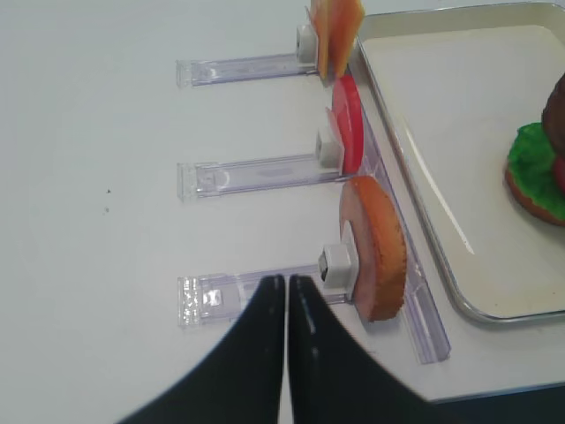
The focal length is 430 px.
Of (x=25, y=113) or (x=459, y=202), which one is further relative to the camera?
(x=25, y=113)

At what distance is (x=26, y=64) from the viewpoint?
0.516 meters

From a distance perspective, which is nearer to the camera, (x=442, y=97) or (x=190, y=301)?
(x=190, y=301)

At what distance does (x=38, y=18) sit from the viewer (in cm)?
56.4

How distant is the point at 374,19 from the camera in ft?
1.624

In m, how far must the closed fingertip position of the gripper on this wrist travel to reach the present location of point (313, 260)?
0.233

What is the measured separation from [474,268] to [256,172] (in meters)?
0.202

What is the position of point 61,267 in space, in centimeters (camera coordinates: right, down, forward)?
(-18.5, 6.3, 36.4)

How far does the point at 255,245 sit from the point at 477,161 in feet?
0.702

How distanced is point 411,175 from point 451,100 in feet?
0.384

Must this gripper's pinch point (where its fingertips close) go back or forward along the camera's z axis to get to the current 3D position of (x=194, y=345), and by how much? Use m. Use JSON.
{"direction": "forward", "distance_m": 0.197}

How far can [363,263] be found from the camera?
0.284 meters

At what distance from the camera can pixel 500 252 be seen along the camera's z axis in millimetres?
341

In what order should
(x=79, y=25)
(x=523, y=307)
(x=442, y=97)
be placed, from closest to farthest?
1. (x=523, y=307)
2. (x=442, y=97)
3. (x=79, y=25)

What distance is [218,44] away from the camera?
52.3cm

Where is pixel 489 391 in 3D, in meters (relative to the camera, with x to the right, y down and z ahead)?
(0.134, 0.130, 0.285)

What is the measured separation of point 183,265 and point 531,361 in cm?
26.3

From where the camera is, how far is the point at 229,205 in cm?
38.8

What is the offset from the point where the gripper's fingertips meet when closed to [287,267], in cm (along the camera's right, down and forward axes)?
(0.2, 3.3, 22.8)

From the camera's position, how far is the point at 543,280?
1.067 feet

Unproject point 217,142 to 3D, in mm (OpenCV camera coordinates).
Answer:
(-66, -49, 432)

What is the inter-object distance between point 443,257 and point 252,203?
0.544 ft

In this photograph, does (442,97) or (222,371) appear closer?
(222,371)

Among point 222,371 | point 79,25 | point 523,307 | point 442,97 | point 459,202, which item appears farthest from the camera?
point 79,25

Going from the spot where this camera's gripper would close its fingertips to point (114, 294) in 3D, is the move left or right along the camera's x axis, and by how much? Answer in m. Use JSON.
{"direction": "left", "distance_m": 0.135}

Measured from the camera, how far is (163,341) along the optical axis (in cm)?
32.1

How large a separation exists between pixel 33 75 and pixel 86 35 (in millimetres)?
82
